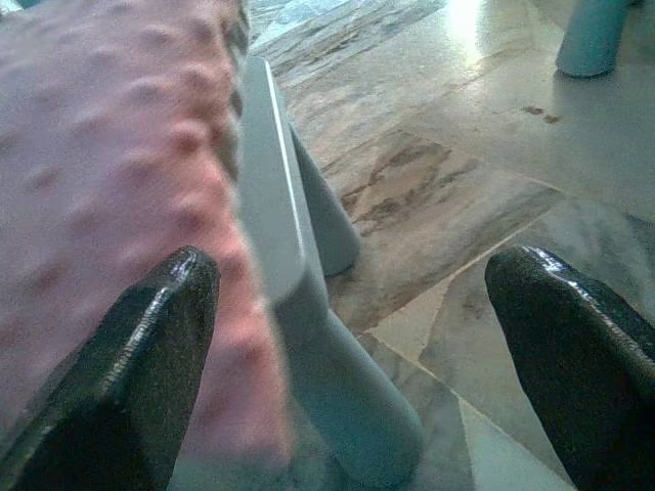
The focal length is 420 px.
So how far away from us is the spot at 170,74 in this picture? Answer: 15.2 cm
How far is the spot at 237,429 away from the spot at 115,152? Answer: 9.3 cm
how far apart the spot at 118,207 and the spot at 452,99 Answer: 76.4 cm
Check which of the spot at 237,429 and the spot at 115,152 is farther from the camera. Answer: the spot at 115,152
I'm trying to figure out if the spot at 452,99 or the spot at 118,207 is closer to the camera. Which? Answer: the spot at 118,207
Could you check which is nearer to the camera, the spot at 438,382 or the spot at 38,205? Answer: the spot at 38,205
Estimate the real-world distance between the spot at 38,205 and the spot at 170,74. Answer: 6.5 cm
